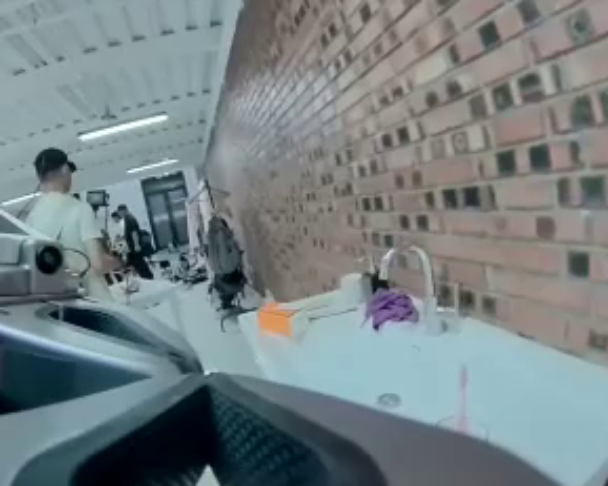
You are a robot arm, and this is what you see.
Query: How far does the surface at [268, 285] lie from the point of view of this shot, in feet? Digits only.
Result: 10.6
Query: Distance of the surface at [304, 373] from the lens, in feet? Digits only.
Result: 2.6
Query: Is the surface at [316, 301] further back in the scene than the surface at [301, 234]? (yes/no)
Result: No
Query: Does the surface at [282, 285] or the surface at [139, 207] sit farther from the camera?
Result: surface at [139, 207]
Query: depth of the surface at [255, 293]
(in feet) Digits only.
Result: 11.2
